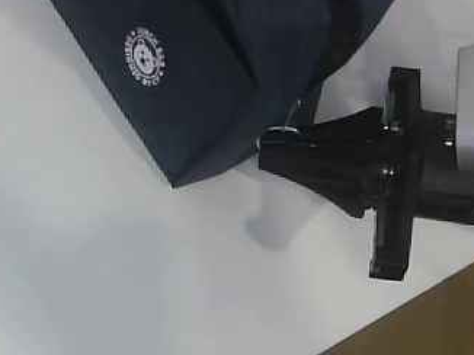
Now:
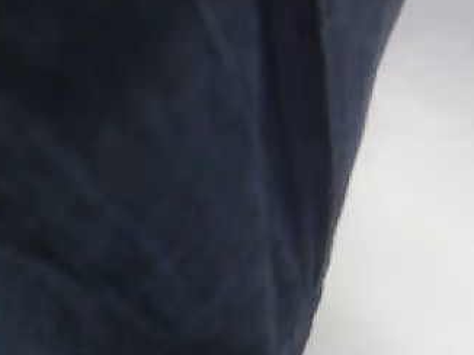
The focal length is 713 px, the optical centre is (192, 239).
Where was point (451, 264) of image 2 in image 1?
hidden
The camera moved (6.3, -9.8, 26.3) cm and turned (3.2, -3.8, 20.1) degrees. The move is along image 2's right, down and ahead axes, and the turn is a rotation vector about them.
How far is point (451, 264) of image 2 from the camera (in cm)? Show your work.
In image 1: hidden, so can't triangulate
Estimated depth ≈ 26.4 cm
